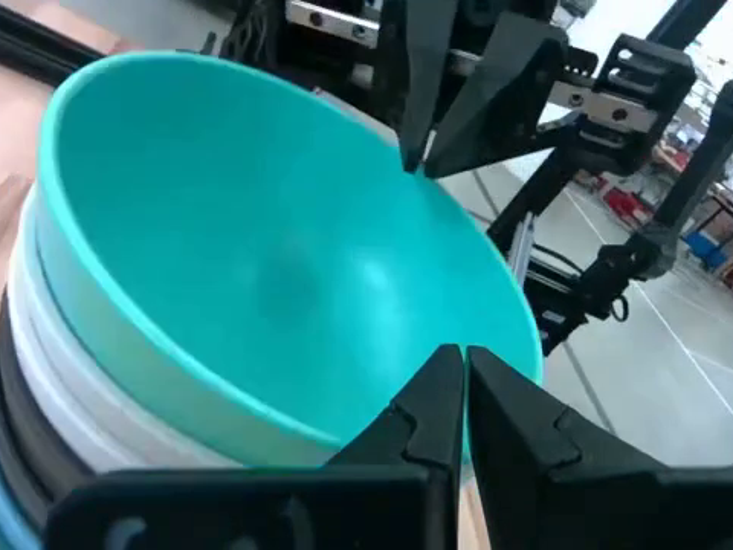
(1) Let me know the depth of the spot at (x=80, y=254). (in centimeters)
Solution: 8.7 cm
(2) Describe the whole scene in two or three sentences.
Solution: A teal-green bowl sits tilted at the top of a stack that includes white and dark bowls. Black gripper jaws are at the bottom edge, and another black robotic gripper reaches the bowl's far rim. Behind them is a pale tiled floor, with blurry red and blue items in the distance.
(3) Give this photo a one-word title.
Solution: Bowls
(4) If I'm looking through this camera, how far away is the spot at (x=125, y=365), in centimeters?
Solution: 9.2 cm
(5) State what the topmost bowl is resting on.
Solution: It is resting on a stack of other bowls, with white ones just beneath it.
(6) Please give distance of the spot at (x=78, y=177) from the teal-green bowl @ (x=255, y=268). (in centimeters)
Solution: 7.1 cm
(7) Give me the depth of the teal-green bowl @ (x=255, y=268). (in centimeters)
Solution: 19.4 cm
